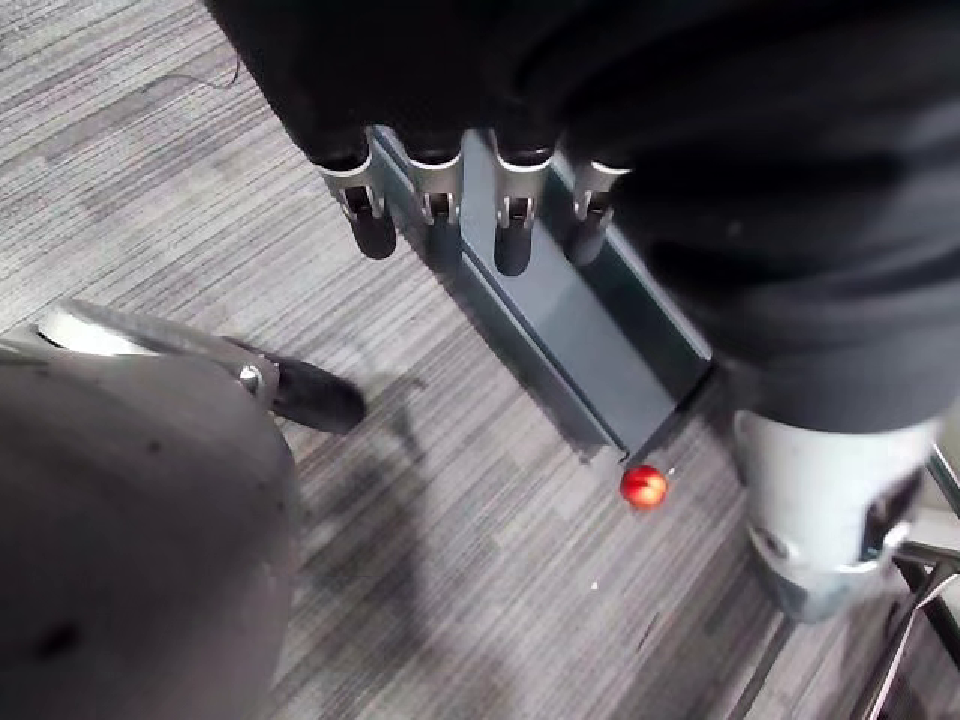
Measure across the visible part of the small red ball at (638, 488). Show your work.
True size ≈ 6.6 cm
Edge pixels: (620, 488), (668, 488)
Apparent size = 668 - 620 = 48 px
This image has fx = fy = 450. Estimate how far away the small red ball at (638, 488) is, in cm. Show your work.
Depth = focal length × true size / apparent size = 450 × 6.6 / 48 = 61.9 cm
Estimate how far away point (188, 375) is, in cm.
18.7
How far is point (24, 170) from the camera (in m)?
0.488
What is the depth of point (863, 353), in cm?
7.6
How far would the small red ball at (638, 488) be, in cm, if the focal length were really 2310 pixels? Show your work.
Depth = focal length × true size / apparent size = 2310 × 6.6 / 48 = 317.6 cm
